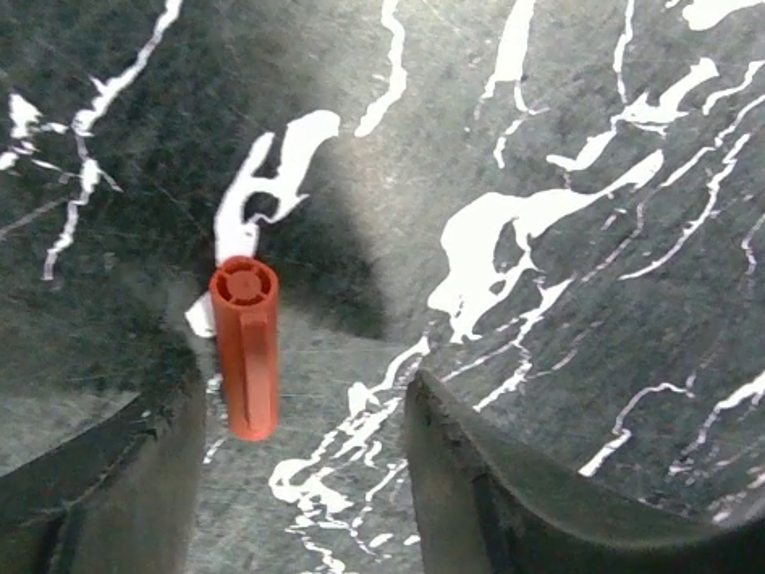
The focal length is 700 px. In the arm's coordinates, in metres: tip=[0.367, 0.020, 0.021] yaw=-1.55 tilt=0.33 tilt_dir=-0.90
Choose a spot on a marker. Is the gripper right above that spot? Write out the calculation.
Marker: at (246, 280)
Where the gripper would land: (294, 360)
Offset right in the picture ≈ -0.010 m
Offset up in the picture ≈ 0.029 m
Picture right, in the arm's axes = (cos(yaw), sin(yaw)) = (cos(-1.55), sin(-1.55)) = (0.021, -1.000)
Picture up, in the arm's axes = (-sin(yaw), cos(yaw)) = (1.000, 0.021)
Move = offset right × picture right + offset up × picture up = -0.010 × (0.021, -1.000) + 0.029 × (1.000, 0.021) = (0.029, 0.011) m
Goal = tip + move = (0.367, 0.020) + (0.029, 0.011) = (0.396, 0.031) m
Length of the move = √(0.029² + 0.011²) = 0.031 m
Lined up (within 0.02 m)? 0.031 ≥ 0.02, so no
